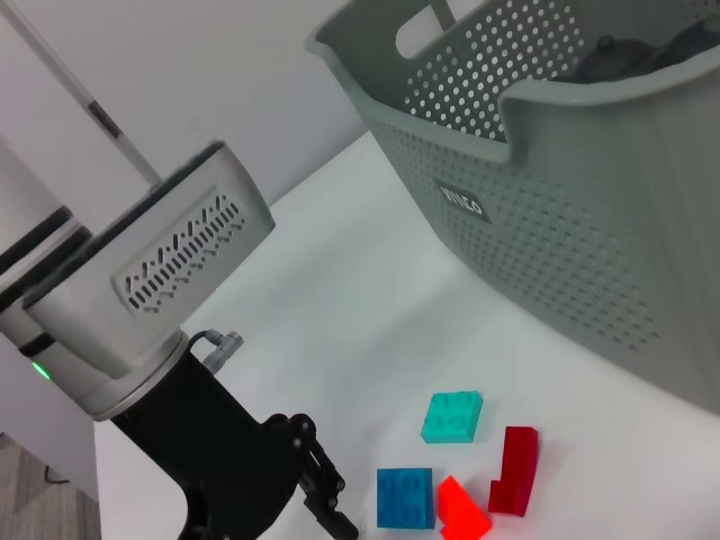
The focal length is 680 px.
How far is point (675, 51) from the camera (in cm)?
47.0
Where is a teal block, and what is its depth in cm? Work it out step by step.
Location: (453, 413)
Edge pixels: (425, 417), (478, 417)
Apparent span = 478 - 425 = 53 px
Real span ≈ 3.3 cm
Depth = focal length * real span / apparent span = 680 * 3.3 / 53 = 42.3 cm
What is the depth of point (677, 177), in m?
0.225
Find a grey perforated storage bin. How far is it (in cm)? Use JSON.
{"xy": [586, 216], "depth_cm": 27.6}
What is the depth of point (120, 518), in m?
0.526
